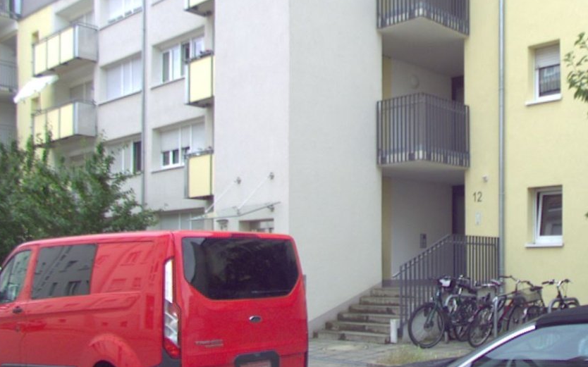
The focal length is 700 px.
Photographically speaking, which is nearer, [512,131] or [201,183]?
[512,131]

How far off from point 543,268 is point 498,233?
126 centimetres

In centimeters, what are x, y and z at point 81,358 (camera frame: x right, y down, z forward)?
(-203, 165, 698)

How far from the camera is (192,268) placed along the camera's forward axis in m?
6.42

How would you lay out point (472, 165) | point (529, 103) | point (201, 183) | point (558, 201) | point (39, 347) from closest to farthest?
point (39, 347) → point (529, 103) → point (472, 165) → point (558, 201) → point (201, 183)

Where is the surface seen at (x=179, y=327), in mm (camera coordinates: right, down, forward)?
(-990, 1227, 6232)

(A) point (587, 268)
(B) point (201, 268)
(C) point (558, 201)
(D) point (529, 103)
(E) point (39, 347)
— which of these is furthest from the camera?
(C) point (558, 201)

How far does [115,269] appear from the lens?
679 cm

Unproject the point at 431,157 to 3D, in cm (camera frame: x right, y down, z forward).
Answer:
(273, -51, 1388)

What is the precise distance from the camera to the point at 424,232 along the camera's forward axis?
17.1 metres

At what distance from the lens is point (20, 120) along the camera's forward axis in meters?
33.0

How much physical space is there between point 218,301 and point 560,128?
29.9ft

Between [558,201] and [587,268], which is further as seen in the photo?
[558,201]

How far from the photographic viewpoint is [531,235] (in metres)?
13.6

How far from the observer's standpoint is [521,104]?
13.9m

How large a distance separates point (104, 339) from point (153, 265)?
93cm

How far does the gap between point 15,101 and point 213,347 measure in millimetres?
30276

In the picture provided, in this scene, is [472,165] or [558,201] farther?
[558,201]

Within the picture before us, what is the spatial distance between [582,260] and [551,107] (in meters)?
2.99

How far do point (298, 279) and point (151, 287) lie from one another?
5.13 ft

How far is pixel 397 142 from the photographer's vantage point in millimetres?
16604

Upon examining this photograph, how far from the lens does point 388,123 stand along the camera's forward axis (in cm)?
1656

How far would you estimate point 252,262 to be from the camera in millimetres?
8094
